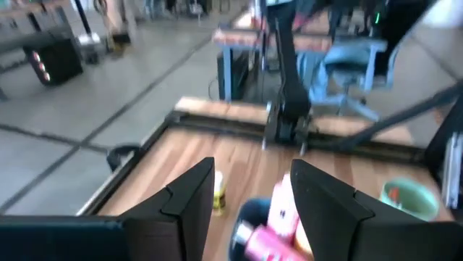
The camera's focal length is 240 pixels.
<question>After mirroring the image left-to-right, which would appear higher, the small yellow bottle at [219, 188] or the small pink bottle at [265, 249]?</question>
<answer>The small yellow bottle</answer>
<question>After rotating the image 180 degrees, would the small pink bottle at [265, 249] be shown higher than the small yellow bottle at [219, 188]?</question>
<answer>Yes</answer>
